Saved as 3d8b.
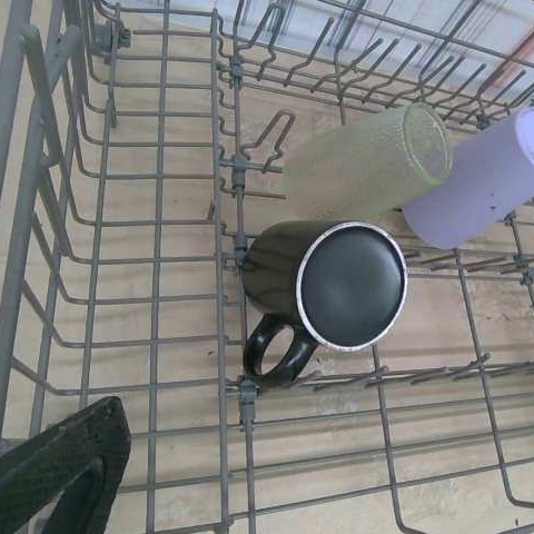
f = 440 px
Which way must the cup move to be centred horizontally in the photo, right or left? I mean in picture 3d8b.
left
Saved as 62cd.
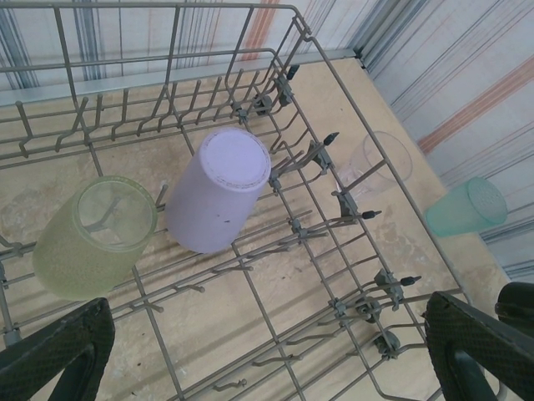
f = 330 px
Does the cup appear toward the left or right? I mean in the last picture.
left
